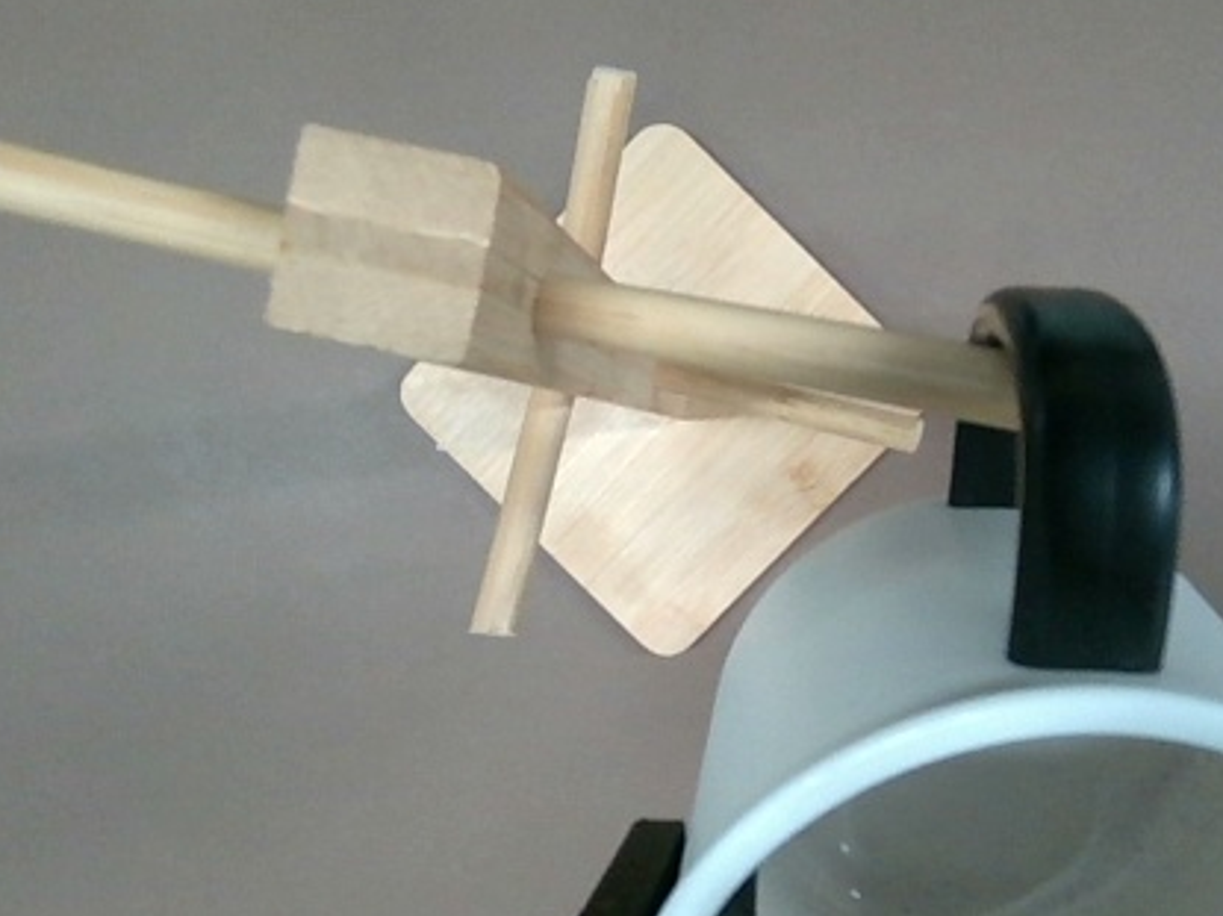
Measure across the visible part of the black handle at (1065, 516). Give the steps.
Physical span ≈ 4.0 cm
Opposite edges: (1065, 290), (1065, 667)
Span in the image = 667 - 290 = 377 px
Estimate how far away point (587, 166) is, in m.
0.239
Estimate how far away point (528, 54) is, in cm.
47.2
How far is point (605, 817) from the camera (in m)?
0.483
